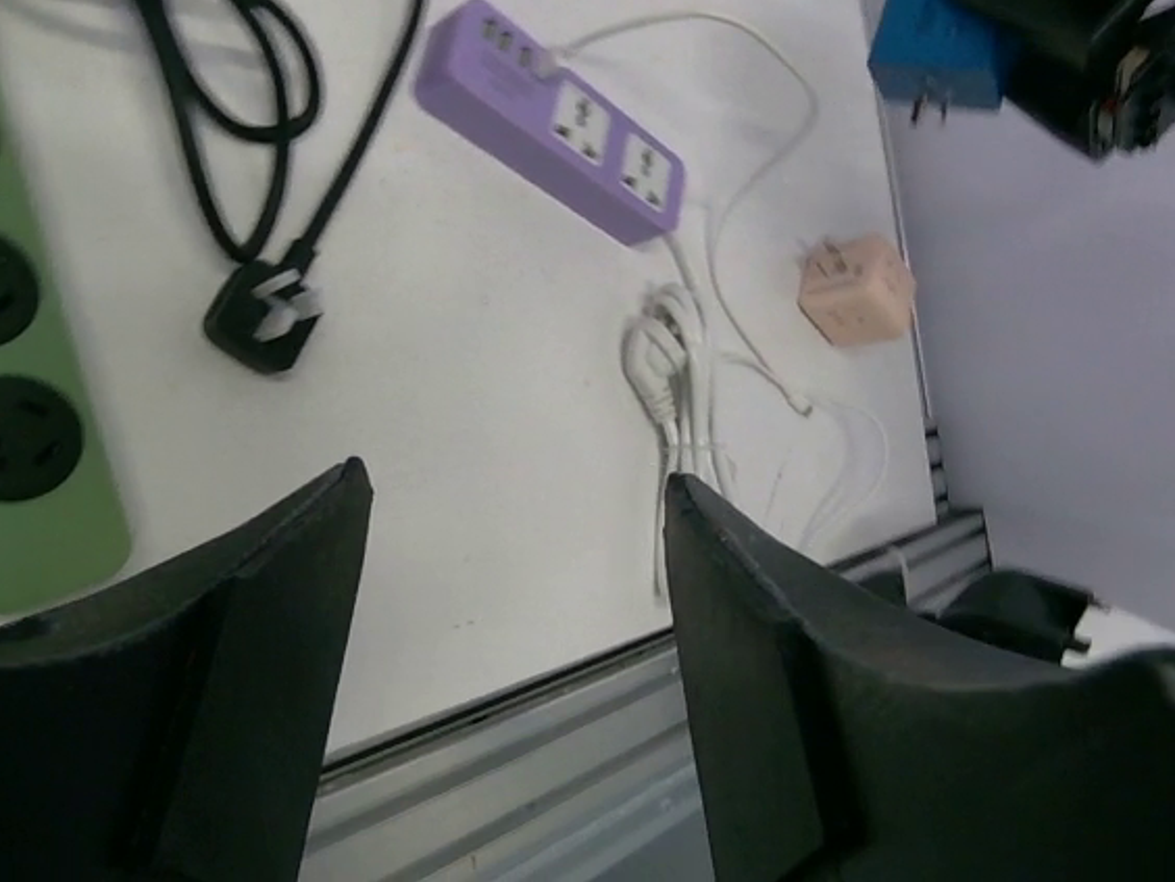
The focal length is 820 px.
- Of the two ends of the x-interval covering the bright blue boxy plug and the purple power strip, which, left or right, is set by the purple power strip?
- left
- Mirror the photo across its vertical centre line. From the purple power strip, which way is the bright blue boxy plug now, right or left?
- left
